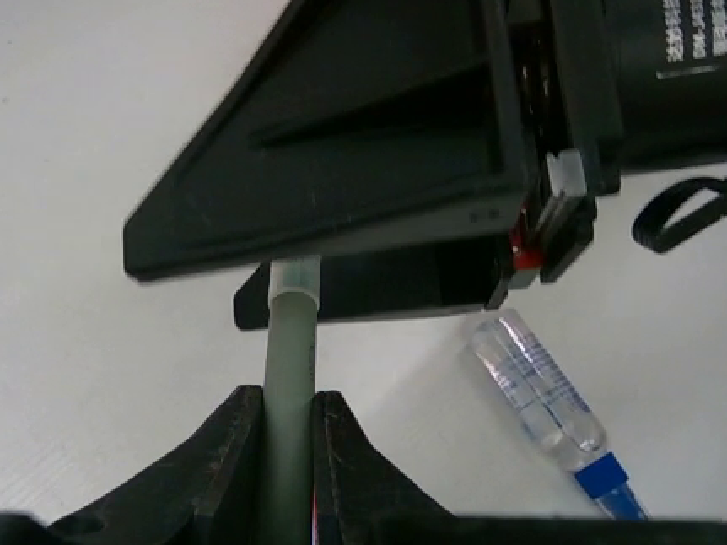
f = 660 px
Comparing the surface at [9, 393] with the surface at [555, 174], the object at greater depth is the surface at [9, 393].
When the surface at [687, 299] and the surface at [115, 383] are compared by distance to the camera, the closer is the surface at [115, 383].
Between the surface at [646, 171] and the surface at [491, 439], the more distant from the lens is the surface at [491, 439].
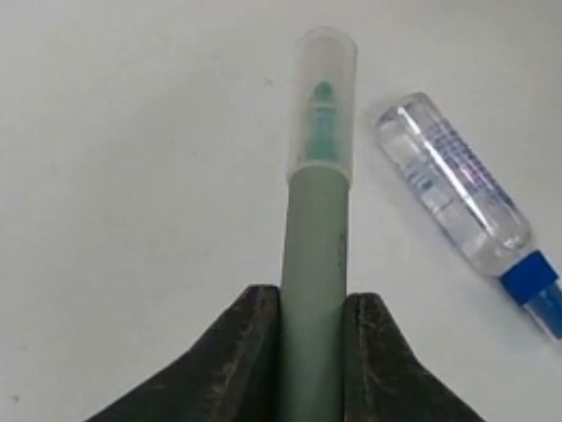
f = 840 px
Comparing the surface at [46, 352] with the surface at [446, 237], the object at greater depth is the surface at [446, 237].
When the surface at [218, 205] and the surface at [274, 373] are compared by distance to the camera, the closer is the surface at [274, 373].
